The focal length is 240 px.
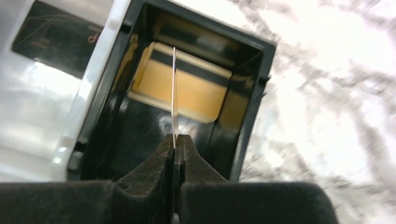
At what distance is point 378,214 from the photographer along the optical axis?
301 millimetres

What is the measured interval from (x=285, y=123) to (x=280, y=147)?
2.8 cm

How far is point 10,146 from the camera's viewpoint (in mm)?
218

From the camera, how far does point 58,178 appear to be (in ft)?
0.62

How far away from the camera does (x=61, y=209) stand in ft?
0.10

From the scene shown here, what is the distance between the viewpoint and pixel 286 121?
0.28 meters

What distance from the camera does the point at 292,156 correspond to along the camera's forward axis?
0.28m

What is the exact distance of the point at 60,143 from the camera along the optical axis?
6.26 inches

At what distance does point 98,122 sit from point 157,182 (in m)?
0.11

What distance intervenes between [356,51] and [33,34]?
370 mm

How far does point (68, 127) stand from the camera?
0.528ft

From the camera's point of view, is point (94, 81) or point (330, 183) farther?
point (330, 183)

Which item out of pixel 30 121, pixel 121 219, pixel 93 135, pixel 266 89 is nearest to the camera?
pixel 121 219

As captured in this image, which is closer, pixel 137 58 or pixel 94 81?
pixel 94 81

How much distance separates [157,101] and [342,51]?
0.24 metres

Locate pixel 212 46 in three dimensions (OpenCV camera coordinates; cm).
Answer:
(1.3, -5.9, 22.0)

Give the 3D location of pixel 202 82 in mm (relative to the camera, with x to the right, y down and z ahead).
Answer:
(4, -30, 253)

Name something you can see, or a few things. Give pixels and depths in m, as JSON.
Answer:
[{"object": "black tray", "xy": [205, 23], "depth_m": 0.188}]
